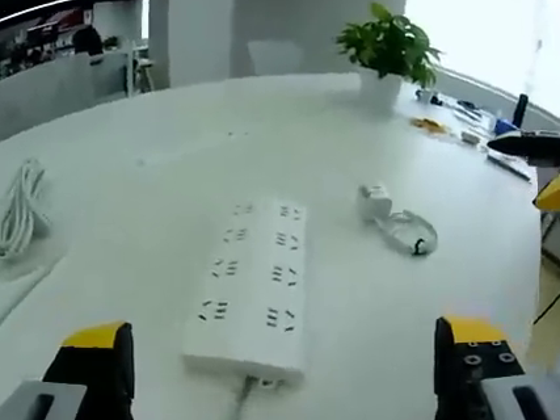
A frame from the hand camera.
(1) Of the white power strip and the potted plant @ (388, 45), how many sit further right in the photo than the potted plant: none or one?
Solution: none
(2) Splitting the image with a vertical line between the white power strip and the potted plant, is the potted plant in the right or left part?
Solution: right
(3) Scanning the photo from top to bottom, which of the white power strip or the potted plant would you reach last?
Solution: the white power strip
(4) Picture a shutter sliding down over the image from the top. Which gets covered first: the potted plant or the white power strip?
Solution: the potted plant
